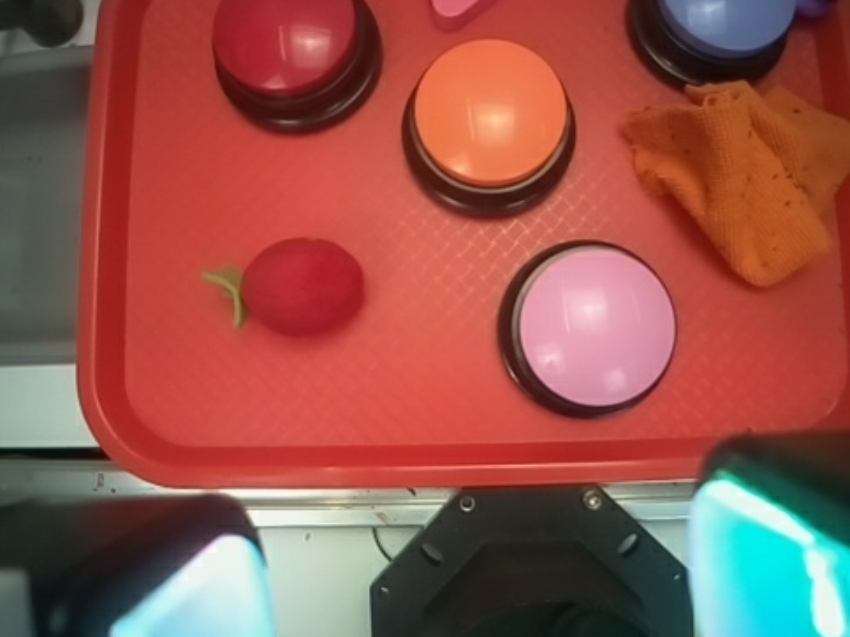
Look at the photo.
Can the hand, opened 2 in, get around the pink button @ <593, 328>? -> Nope.
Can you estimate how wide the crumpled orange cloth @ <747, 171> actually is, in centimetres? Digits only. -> 9.9
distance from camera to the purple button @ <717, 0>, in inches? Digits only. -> 10.8
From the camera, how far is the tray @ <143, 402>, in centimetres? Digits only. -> 29.0
